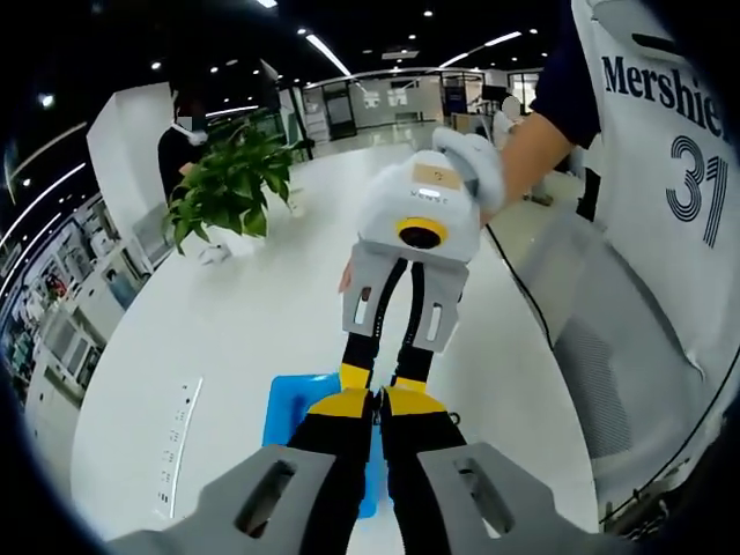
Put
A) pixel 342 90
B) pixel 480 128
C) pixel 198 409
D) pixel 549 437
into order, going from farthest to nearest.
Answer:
pixel 342 90 > pixel 480 128 > pixel 198 409 > pixel 549 437

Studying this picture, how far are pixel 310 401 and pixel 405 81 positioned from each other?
6877mm

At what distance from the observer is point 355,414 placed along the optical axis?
8.4cm

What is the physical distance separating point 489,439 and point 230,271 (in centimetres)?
68.3

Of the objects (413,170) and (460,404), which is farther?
(460,404)

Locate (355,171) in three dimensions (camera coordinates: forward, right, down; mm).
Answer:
(1112, -89, -523)

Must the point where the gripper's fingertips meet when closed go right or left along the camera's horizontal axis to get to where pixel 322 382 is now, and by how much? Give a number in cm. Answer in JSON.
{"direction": "left", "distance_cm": 6.6}

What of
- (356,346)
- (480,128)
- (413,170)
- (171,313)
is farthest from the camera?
(480,128)

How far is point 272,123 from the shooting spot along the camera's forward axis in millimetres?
4861

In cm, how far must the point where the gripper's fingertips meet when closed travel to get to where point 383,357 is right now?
22.6

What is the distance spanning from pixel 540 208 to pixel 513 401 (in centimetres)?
270.6

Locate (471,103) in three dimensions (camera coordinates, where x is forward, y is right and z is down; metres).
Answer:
(4.157, 2.212, -3.975)

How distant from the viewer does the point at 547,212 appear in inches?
80.46

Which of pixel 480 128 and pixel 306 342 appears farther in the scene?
pixel 480 128

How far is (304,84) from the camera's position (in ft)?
15.812

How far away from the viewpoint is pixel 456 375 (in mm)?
293

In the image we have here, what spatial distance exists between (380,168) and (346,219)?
54.6 cm

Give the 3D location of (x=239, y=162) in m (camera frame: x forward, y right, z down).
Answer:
(0.478, -0.324, -0.281)

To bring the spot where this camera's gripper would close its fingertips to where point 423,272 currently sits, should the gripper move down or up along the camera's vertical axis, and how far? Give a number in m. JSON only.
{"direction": "up", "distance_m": 0.063}

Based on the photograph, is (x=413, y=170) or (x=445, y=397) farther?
(x=445, y=397)

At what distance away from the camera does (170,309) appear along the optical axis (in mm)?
503

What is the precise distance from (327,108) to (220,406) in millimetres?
7010

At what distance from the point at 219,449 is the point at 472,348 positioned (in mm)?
401

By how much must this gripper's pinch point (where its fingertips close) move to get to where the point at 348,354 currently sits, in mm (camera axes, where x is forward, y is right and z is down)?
(43, -21, -7)

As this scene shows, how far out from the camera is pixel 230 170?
0.449 meters

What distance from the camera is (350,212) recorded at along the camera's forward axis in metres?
0.730

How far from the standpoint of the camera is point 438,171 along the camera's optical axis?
11.8 cm
